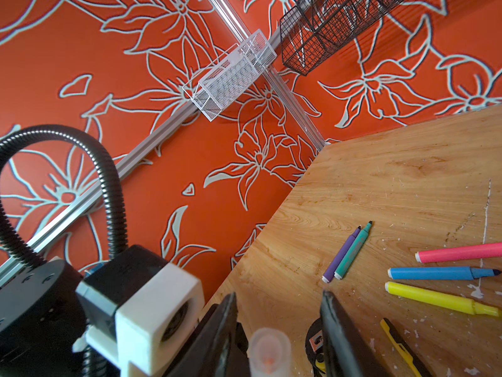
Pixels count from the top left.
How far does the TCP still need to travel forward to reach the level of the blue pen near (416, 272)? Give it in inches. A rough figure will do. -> approx. 6 in
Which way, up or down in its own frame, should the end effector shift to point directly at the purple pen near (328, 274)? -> down
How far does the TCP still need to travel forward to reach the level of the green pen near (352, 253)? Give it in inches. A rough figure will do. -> approx. 9 in
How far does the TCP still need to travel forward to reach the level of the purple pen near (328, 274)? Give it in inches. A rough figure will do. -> approx. 8 in
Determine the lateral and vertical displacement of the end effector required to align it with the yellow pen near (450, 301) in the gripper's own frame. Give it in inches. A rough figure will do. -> right by 8 in, down by 6 in
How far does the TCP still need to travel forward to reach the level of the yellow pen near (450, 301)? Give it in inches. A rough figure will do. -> approx. 4 in
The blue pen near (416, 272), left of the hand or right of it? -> right
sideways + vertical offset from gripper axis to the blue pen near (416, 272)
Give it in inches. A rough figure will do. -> right by 8 in, down by 6 in
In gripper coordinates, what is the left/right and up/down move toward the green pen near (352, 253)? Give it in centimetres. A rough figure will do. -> right by 14 cm, down by 20 cm
